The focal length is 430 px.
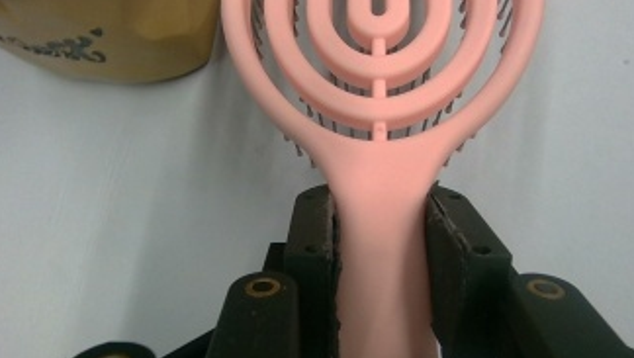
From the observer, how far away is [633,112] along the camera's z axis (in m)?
0.14

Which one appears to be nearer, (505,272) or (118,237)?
(505,272)

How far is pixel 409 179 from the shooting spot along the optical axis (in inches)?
3.20

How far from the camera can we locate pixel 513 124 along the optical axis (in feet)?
0.46

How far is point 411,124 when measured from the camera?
0.280ft

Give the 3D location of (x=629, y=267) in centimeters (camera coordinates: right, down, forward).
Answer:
(9.8, 2.8, 12.6)

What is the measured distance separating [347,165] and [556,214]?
8.8 cm

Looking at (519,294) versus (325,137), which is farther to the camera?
(325,137)

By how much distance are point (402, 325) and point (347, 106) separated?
0.139 ft

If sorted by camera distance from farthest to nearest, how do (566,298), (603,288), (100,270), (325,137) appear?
(100,270), (603,288), (325,137), (566,298)

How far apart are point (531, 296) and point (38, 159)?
0.17 metres

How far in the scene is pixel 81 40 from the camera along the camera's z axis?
0.12 meters

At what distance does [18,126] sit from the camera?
168 millimetres

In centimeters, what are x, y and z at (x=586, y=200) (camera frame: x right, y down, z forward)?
(8.7, 0.7, 13.2)

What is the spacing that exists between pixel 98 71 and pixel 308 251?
0.11 metres

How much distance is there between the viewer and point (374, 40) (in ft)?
0.28

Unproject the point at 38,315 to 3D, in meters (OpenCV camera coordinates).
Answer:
(-0.098, 0.048, 0.152)

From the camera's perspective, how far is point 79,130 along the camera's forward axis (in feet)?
0.54

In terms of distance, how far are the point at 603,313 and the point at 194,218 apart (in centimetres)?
13.7

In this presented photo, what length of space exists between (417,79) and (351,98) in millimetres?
16

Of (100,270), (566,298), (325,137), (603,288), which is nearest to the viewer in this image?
(566,298)

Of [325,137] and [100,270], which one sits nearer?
[325,137]

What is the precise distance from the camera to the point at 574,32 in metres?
0.14
